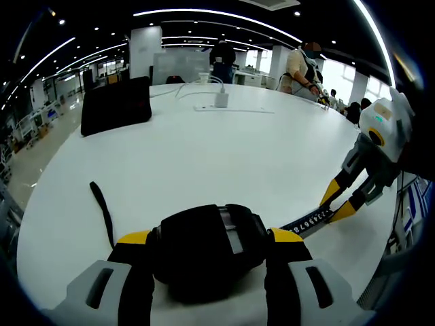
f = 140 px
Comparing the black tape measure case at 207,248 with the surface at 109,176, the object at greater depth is the surface at 109,176.
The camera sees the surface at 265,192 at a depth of 21 cm.
